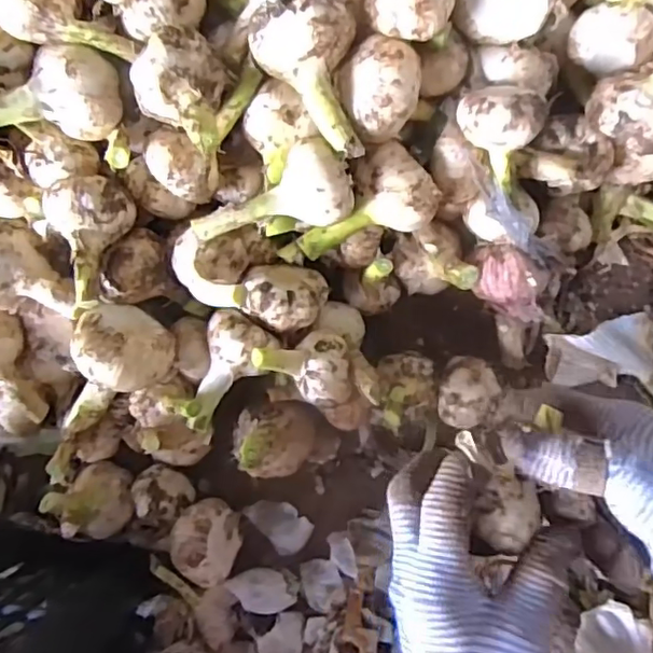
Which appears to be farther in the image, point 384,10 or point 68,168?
point 68,168

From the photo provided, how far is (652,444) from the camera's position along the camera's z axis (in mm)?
293

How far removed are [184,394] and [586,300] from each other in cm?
30.7

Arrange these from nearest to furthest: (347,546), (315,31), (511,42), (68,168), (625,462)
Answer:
(625,462), (315,31), (511,42), (68,168), (347,546)

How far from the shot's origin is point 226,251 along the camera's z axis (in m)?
0.402

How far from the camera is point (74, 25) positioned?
0.341 metres

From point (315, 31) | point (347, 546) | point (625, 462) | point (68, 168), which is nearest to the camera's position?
point (625, 462)

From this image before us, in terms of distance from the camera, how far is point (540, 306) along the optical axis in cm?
43.3

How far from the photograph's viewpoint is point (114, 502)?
1.501ft

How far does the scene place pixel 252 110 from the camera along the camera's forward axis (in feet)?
1.236

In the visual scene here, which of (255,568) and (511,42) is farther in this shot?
(255,568)

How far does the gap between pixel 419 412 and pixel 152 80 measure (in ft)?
0.932

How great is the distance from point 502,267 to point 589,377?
0.346 ft

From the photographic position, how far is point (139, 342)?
0.391 meters

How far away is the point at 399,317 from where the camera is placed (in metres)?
0.474

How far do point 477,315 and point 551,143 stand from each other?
0.137 meters

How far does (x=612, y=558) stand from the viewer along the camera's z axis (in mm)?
311

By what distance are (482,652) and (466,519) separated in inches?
2.18

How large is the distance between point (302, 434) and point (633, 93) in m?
0.314

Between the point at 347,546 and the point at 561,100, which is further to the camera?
the point at 347,546

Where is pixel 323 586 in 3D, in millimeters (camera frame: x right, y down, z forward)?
(-2, 196, 469)

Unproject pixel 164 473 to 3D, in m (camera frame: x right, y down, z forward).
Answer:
(-0.124, 0.112, 0.466)

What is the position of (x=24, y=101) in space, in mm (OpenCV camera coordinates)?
(-182, -135, 351)
